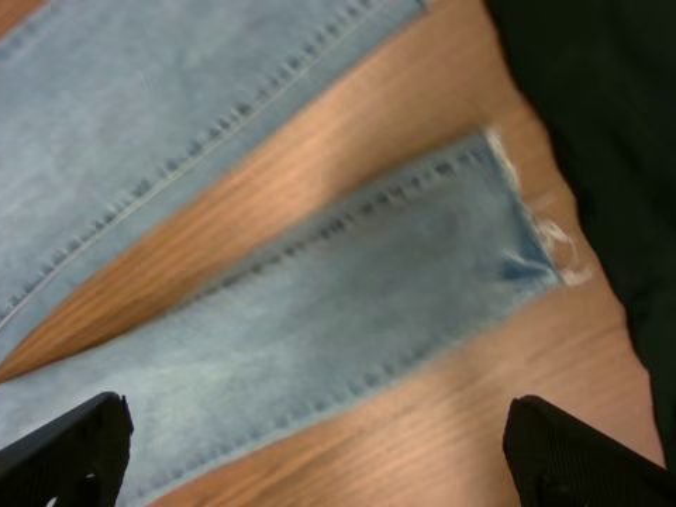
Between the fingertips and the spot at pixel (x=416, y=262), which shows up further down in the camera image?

the fingertips

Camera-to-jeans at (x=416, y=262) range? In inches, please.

13.0

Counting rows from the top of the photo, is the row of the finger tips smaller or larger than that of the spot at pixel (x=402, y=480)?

smaller

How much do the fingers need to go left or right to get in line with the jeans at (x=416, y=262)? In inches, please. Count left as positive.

-2.8

